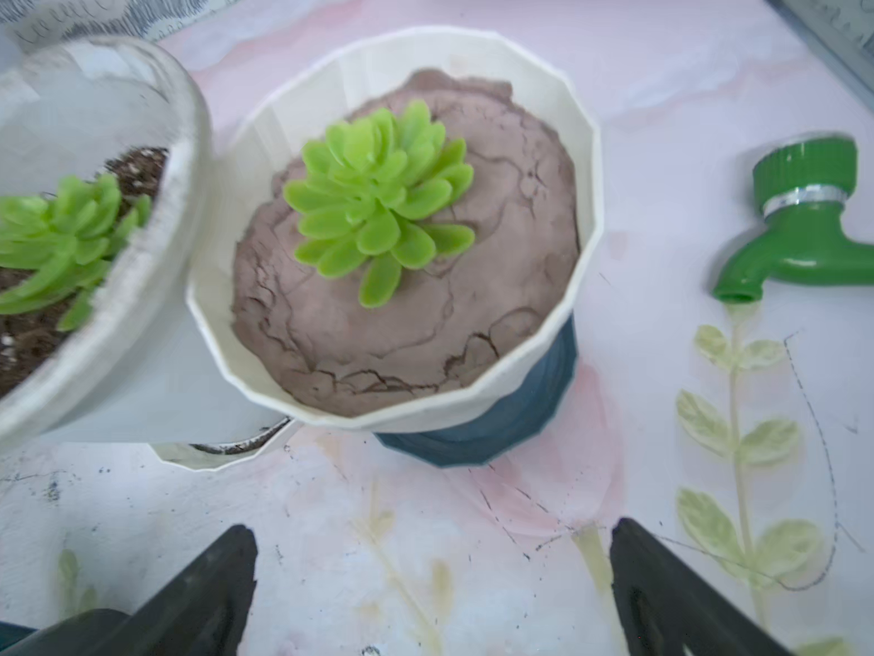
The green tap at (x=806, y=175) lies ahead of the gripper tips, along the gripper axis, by 13.7cm.
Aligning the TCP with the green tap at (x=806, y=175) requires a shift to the right.
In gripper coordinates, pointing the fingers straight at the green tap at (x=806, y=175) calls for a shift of 18.8cm to the right and 6.8cm up.
